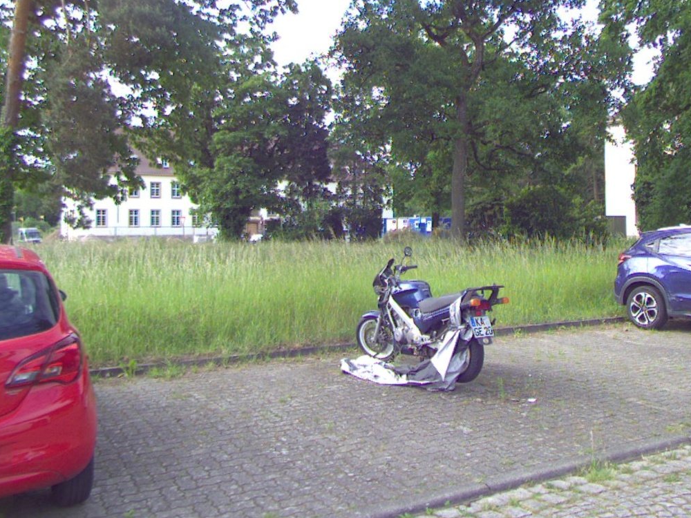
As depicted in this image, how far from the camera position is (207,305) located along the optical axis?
880 centimetres

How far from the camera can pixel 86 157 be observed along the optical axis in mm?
21087

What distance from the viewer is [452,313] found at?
6590 mm

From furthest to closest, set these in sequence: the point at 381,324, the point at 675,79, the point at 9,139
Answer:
the point at 675,79 > the point at 9,139 > the point at 381,324

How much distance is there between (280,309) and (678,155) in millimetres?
26205

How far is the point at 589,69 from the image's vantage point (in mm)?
25094

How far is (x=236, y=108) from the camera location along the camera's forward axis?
50.0 metres

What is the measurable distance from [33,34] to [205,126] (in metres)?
31.2

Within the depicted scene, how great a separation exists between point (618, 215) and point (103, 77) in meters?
48.4

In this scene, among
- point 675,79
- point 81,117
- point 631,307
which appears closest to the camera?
point 631,307

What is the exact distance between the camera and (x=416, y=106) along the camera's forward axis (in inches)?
1049

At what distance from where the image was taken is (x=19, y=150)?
88.4ft

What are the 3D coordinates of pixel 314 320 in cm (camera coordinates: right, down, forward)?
(-40, 78, 914)

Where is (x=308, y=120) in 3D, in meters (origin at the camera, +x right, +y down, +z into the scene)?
(-2.93, -10.53, 53.39)

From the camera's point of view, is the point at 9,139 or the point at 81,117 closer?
the point at 81,117

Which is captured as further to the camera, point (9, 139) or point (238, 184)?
point (238, 184)

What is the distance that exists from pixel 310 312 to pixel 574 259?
17.4 feet

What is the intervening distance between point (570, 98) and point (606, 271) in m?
11.7

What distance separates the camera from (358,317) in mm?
8208

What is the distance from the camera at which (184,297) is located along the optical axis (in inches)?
355

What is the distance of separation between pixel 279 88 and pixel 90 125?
101ft

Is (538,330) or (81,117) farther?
(81,117)

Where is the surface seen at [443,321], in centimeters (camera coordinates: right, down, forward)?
(96, 58, 667)
